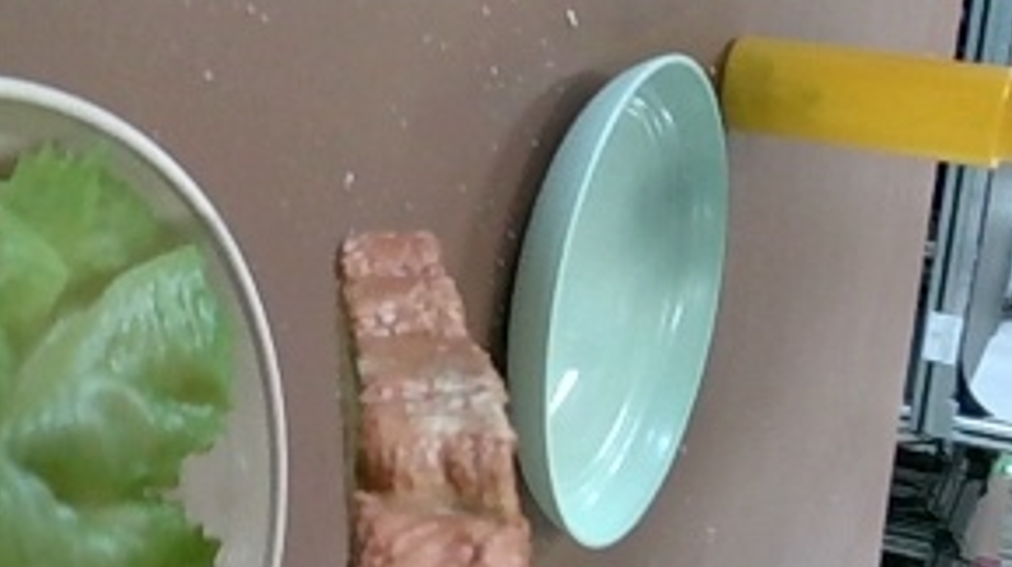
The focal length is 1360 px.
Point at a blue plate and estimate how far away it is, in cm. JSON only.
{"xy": [618, 278], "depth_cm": 58.5}
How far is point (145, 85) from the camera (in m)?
0.298
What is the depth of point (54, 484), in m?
0.228
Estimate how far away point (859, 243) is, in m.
1.137
